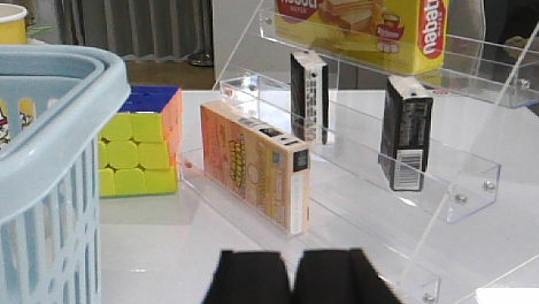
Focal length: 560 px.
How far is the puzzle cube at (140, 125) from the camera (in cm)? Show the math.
Real size ≈ 11.7 cm
Opposite edges: (140, 85), (140, 194)
Apparent size = 194 - 85 = 109 px
Distance = focal length × real size / apparent size = 560 × 11.7 / 109 = 60.1 cm
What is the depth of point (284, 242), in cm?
49.9
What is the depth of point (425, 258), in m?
0.48
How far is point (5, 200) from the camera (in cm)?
20.1
